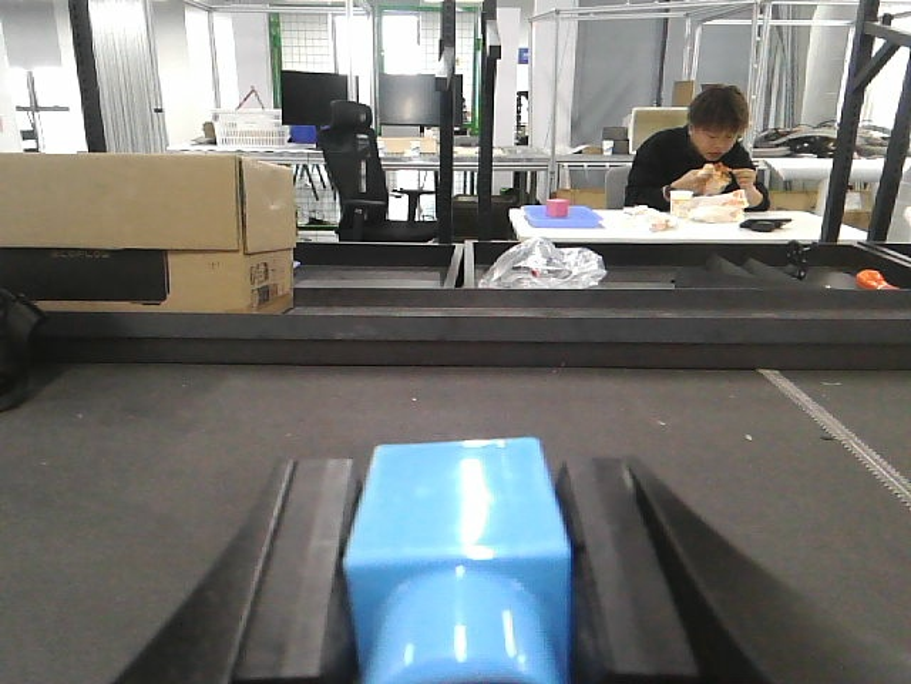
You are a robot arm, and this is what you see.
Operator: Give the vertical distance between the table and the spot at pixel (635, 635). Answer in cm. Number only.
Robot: 32.7
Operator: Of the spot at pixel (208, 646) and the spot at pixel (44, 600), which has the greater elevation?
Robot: spot at pixel (208, 646)
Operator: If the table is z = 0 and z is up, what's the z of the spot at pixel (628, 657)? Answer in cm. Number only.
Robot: 32.7
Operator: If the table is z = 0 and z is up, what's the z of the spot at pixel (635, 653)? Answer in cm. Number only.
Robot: 32.7
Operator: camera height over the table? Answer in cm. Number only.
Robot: 38.3
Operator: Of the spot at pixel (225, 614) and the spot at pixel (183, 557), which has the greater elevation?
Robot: spot at pixel (225, 614)
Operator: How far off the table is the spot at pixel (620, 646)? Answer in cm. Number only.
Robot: 32.7
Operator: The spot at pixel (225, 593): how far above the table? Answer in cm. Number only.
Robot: 32.6
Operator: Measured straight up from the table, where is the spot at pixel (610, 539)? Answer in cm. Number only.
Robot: 32.8
